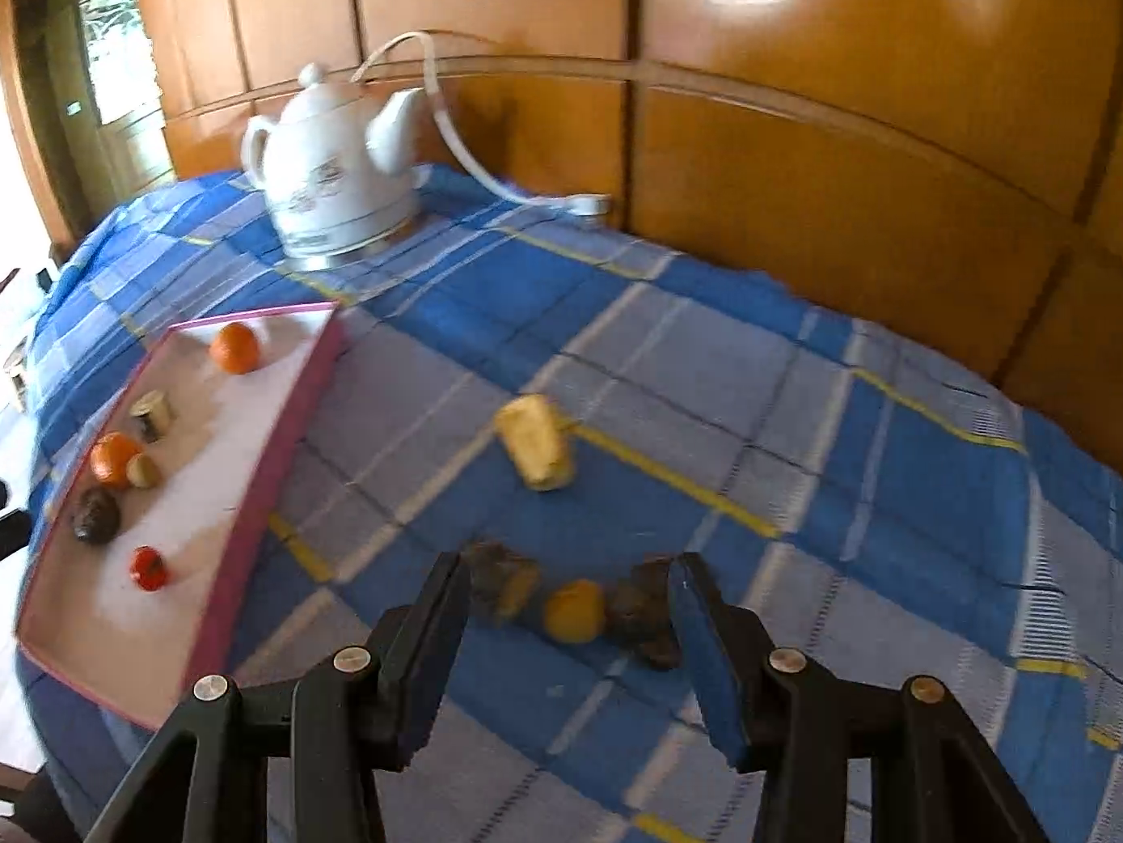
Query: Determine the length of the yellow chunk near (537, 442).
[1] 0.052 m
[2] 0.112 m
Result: [1] 0.052 m
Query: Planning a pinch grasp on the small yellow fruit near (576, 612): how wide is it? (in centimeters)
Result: 2.6 cm
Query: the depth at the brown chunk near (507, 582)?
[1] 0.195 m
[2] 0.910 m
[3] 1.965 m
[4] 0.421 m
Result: [1] 0.195 m
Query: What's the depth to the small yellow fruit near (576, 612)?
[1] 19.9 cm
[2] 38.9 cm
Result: [1] 19.9 cm
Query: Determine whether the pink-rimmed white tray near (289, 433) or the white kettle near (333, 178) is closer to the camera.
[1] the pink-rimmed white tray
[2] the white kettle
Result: [1] the pink-rimmed white tray
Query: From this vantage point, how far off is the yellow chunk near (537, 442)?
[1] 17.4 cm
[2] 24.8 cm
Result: [2] 24.8 cm
